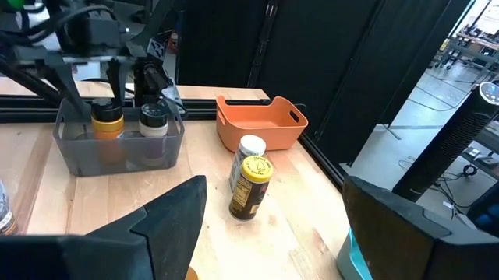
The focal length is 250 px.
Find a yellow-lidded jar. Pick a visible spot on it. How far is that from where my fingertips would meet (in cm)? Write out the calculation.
Where the fingertips would meet: at (275, 184), depth ~ 10.9 cm
Yellow-lidded jar: at (257, 169), depth ~ 38.0 cm
Ahead = object depth - fingertip depth = 38.0 - 10.9 = 27.1 cm
Right of the fingertips ~ -0.1 cm
Down from the fingertips ~ 2.4 cm
Total distance = sqrt(ahead**2 + right**2 + down**2) = sqrt(27.1**2 + (-0.1)**2 + 2.4**2) = 27.2 cm
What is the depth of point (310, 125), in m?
1.669
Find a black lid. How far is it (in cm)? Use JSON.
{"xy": [106, 110], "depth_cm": 38.4}
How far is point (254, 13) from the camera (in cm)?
120.5
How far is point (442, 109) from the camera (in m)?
3.862
